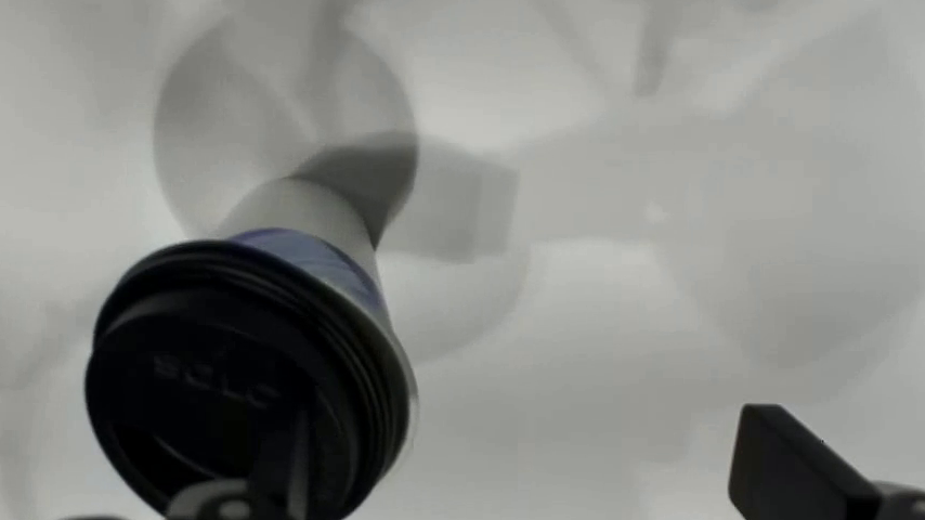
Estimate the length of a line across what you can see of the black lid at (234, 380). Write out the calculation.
Physical span ≈ 7.1 cm
Edges: (89, 365), (408, 399)
Span in the image = sqrt((408 - 89)^2 + (399 - 365)^2) = 321 px
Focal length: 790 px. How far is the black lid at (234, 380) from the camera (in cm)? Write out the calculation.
Depth = focal length * physical span / span in the image = 790 * 7.1 / 321 = 17.5 cm
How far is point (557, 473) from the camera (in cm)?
32.5
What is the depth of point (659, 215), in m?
0.266
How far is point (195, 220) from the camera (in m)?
0.265
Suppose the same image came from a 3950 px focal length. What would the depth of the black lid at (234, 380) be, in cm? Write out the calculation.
Depth = focal length * physical span / span in the image = 3950 * 7.1 / 321 = 87.4 cm
